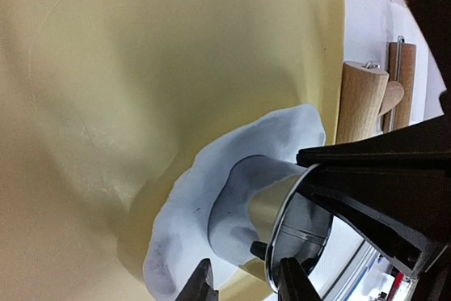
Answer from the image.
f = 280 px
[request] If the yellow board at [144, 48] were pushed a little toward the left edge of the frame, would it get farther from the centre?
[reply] Yes.
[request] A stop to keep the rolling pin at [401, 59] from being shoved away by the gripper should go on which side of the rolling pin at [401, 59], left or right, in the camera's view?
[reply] Right.
